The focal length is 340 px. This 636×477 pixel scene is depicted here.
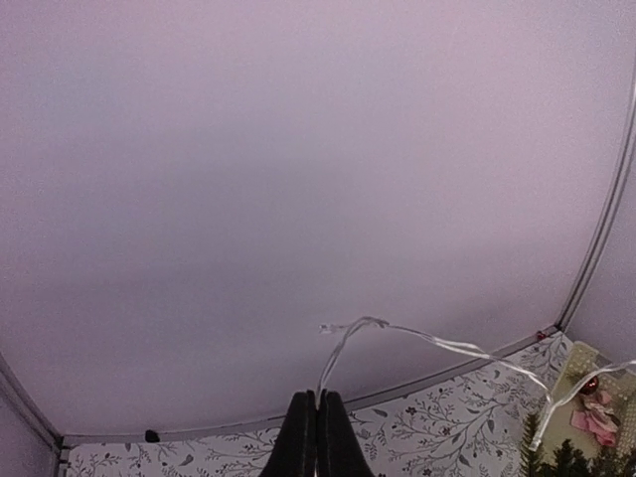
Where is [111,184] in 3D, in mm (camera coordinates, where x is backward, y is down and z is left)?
(-291, -49, 201)

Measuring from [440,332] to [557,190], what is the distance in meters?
0.338

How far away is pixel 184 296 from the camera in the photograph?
0.374 meters

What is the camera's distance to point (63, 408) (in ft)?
1.295

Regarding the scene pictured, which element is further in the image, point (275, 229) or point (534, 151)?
point (534, 151)

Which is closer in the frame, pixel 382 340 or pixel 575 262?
pixel 382 340

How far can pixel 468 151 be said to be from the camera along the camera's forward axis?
0.401m

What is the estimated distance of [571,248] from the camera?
60.8 centimetres

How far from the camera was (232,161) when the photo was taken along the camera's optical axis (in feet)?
1.056

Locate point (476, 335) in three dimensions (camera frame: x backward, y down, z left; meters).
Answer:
(-0.611, 0.205, -0.325)

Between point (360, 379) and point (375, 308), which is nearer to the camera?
point (375, 308)

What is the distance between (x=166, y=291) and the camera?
14.30 inches

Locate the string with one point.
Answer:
(437, 343)

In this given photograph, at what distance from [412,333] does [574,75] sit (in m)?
0.517

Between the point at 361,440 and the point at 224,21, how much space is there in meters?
0.597

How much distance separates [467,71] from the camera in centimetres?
34.7

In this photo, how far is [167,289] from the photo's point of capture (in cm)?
36.2

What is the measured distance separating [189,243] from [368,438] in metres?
0.420
